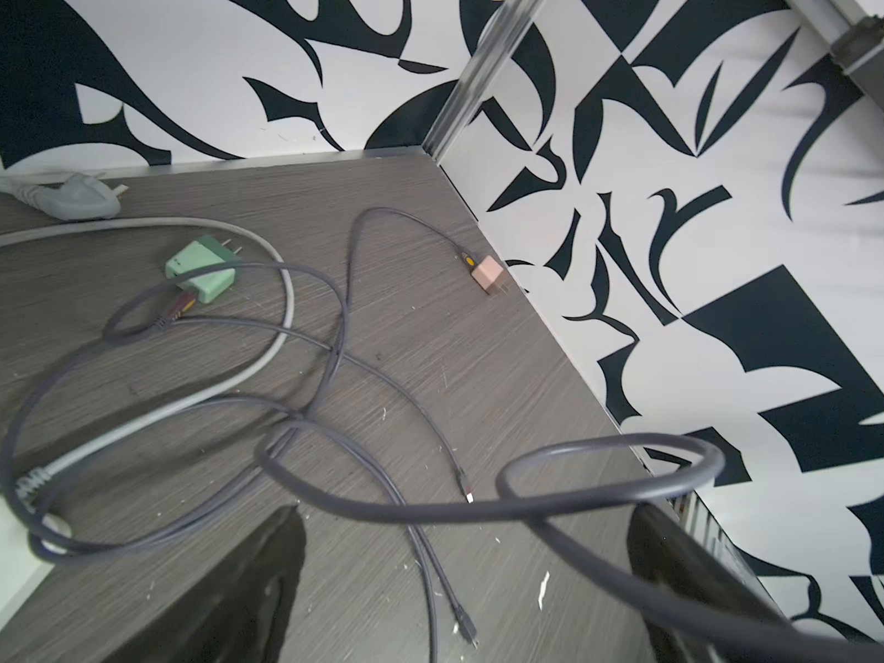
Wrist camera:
end effector to the green charger at (216,288) axial - 248 mm
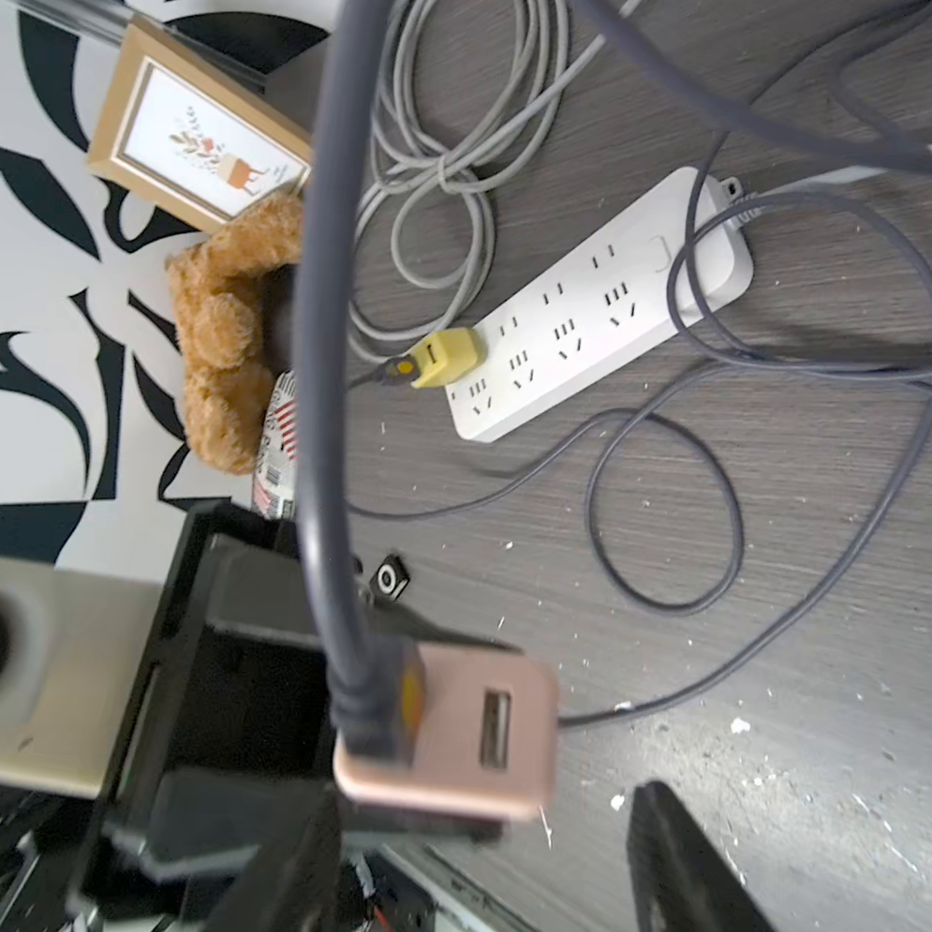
end effector to the yellow adapter at (445,354) axial - 340 mm
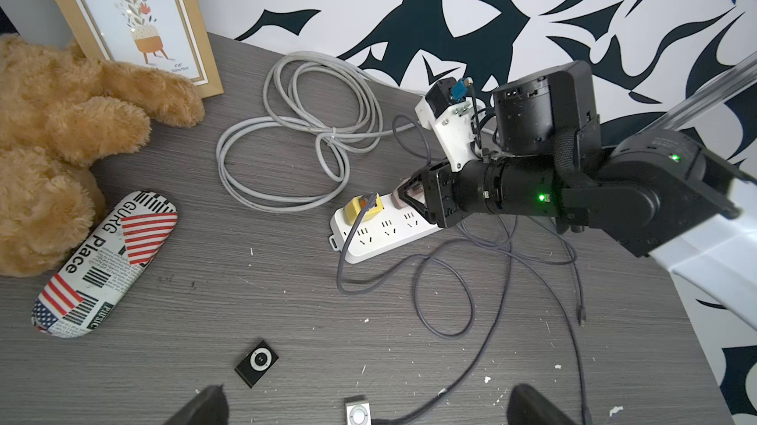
end effector to the teddy bear at (33,168) axial - 208 mm
